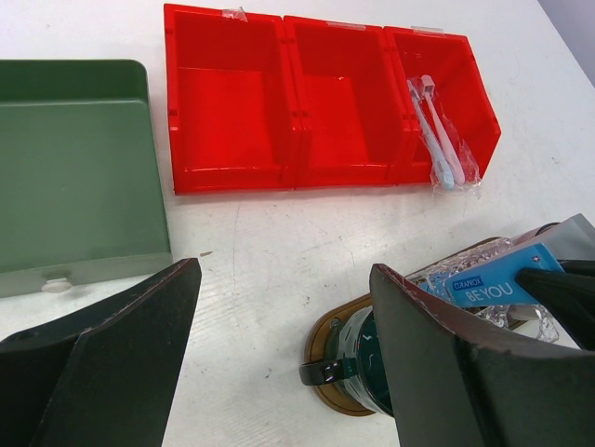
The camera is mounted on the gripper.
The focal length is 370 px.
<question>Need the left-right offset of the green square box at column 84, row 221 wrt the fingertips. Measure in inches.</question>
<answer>Left by 7.8 inches</answer>
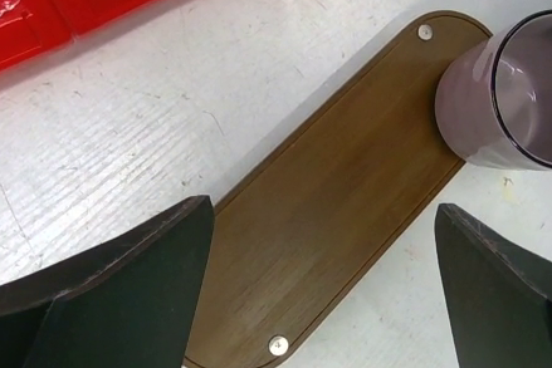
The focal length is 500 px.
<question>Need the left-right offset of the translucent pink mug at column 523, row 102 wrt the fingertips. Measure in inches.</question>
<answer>Right by 5.1 inches</answer>
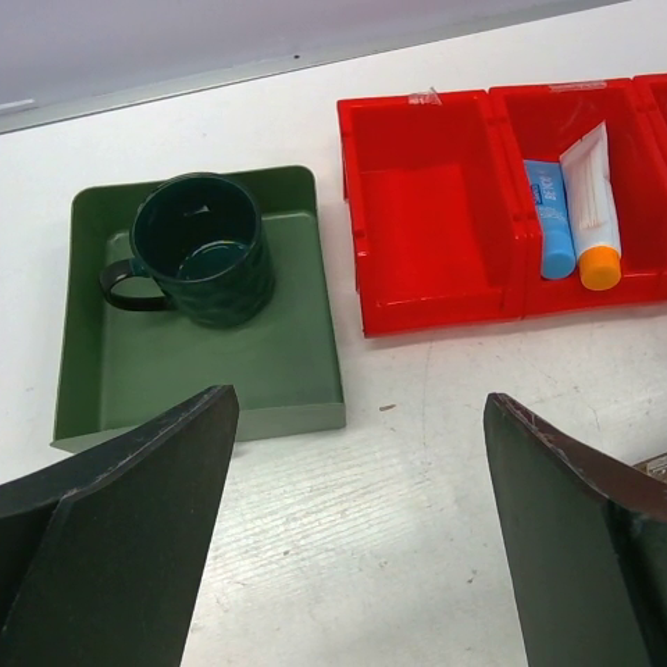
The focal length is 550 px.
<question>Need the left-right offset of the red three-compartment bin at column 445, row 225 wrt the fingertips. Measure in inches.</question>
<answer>Right by 2.3 inches</answer>
